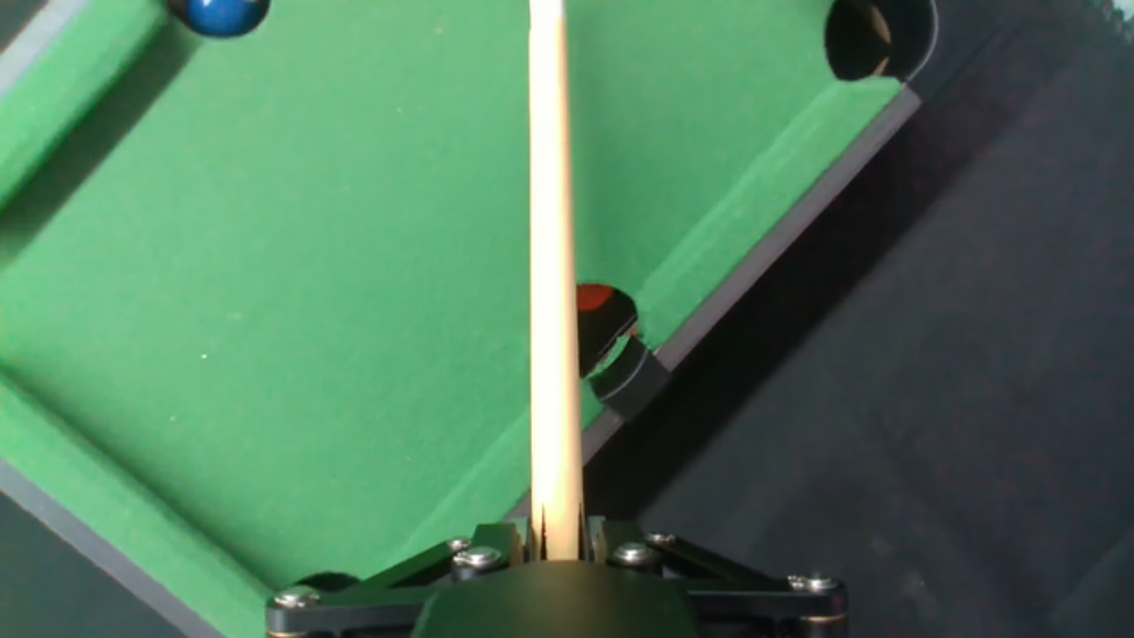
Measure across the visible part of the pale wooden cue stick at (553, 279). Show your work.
True span ≈ 1.1 cm
Endpoints: (531, 280), (575, 279)
Apparent span = √((575 − 531)² + (280 − 279)²) = 44 px
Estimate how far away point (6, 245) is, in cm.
27.5
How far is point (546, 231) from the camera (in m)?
0.193
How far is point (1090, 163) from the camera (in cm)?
36.0
